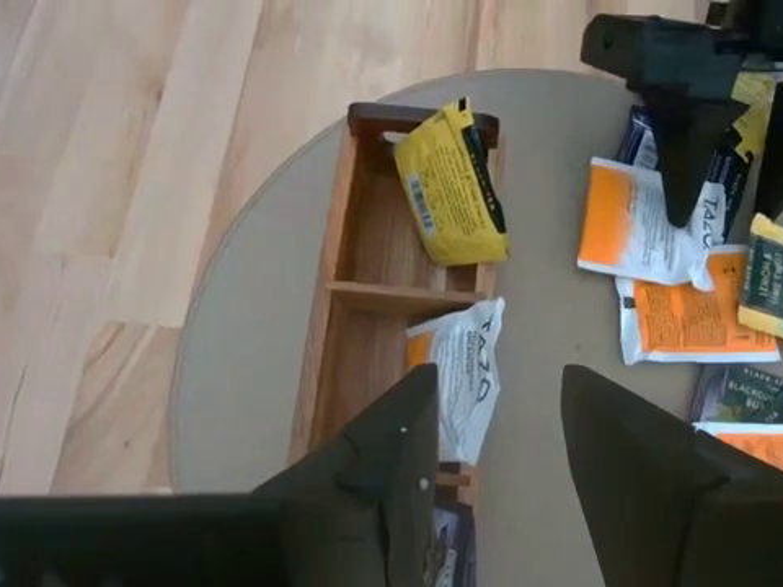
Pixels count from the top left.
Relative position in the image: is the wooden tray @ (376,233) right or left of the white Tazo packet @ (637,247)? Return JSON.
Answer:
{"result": "left"}
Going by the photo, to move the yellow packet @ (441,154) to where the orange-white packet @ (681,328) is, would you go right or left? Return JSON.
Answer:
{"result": "right"}
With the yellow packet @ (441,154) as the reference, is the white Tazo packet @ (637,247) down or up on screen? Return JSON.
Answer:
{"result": "down"}
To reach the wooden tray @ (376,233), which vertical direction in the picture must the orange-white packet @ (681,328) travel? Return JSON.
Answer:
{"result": "up"}
